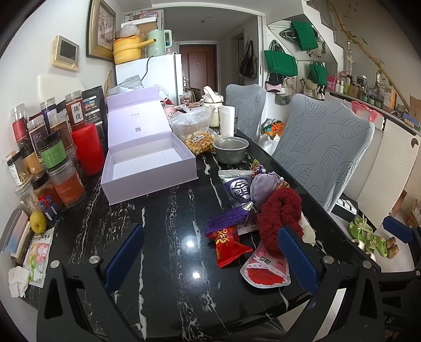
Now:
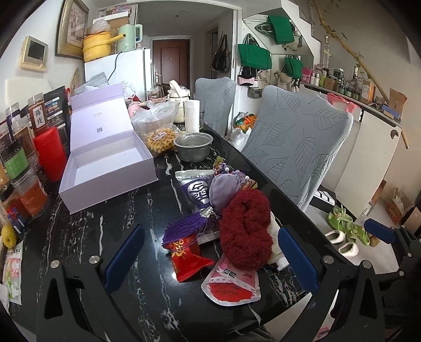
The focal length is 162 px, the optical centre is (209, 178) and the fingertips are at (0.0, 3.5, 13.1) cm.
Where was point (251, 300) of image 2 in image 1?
[282, 284]
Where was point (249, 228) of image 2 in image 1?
[284, 220]
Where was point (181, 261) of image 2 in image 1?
[224, 247]
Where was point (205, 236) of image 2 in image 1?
[244, 228]
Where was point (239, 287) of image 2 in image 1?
[272, 273]
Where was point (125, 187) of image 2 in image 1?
[166, 183]
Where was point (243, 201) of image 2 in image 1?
[280, 197]
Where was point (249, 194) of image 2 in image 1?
[285, 192]
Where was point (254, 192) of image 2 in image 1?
[289, 190]
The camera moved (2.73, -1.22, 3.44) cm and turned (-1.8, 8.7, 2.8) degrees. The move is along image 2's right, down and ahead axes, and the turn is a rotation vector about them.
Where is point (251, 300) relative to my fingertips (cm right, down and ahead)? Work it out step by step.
Same point in image 1: (282, 284)
Lens distortion: too large to triangulate
Depth ≈ 14.2 cm
Right of the camera ≈ 4.8 cm
Down from the camera ≈ 13.9 cm
From the fingertips = (right, down, depth) - fingertips = (4.8, 13.9, 14.2) - (0.0, 3.5, 13.1) = (4.8, 10.4, 1.1) cm
Between the fingers? no
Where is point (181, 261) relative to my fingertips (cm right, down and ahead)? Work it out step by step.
Same point in image 1: (224, 247)
Lens distortion: too large to triangulate
Depth ≈ 17.7 cm
Right of the camera ≈ -3.5 cm
Down from the camera ≈ 10.2 cm
From the fingertips = (right, down, depth) - fingertips = (-3.5, 10.2, 17.7) - (0.0, 3.5, 13.1) = (-3.5, 6.7, 4.6) cm
Between the fingers? no
